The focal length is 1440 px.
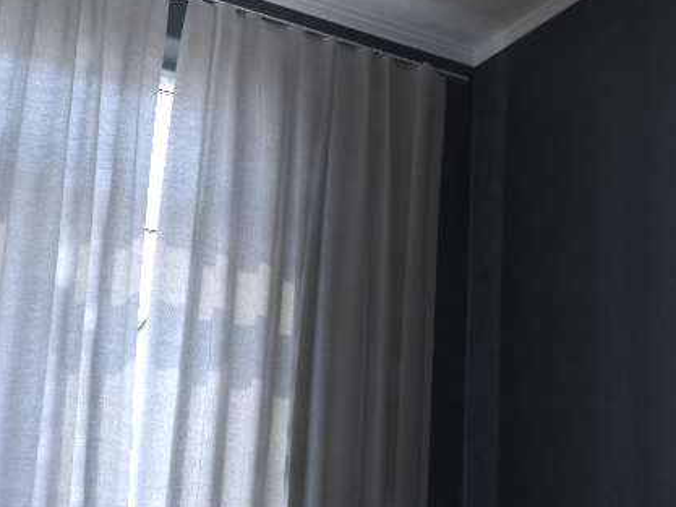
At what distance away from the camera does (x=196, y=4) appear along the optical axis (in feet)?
14.5

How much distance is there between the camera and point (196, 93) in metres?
4.36

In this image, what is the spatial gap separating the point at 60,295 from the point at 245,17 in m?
1.10

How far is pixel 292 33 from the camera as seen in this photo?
4540mm

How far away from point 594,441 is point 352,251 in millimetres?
944

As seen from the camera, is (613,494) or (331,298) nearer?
(613,494)

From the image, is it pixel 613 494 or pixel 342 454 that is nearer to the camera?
pixel 613 494

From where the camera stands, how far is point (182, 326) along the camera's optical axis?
163 inches

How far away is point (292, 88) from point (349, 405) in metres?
1.00

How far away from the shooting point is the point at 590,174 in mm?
4374

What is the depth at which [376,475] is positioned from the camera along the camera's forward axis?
4.25 meters

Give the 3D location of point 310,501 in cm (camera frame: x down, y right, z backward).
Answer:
(71, -8, -415)

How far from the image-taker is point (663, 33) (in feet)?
13.7

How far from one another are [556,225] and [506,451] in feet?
2.38

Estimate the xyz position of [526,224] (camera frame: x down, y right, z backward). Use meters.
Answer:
(-0.09, 0.61, -4.64)

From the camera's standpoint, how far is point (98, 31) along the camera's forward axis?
13.8ft

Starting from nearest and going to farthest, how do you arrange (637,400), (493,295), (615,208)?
1. (637,400)
2. (615,208)
3. (493,295)

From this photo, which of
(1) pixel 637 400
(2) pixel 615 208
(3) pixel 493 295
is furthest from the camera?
(3) pixel 493 295

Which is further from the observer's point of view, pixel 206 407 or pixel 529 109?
pixel 529 109

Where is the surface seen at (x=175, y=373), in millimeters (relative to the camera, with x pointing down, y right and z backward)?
(335, -448, -4087)

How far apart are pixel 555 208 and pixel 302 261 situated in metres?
0.82

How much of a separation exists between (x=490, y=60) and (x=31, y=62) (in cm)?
168

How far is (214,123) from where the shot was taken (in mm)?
4304
